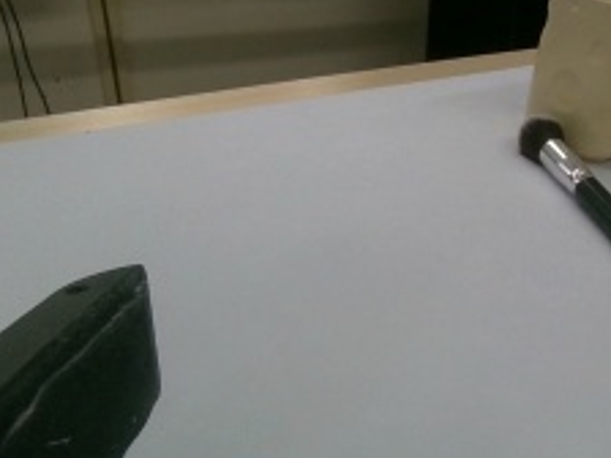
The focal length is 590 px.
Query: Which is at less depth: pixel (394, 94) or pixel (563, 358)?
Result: Pixel (563, 358)
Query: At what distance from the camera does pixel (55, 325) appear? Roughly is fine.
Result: 0.07 m
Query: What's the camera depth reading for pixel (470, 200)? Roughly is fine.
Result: 0.36 m
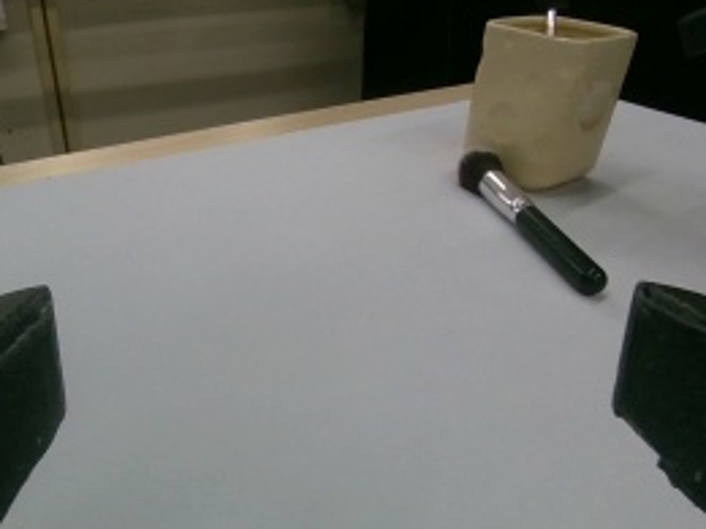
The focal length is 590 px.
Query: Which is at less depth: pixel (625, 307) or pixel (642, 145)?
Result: Pixel (625, 307)
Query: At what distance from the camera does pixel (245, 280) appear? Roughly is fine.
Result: 0.32 m
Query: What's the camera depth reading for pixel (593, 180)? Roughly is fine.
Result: 0.49 m
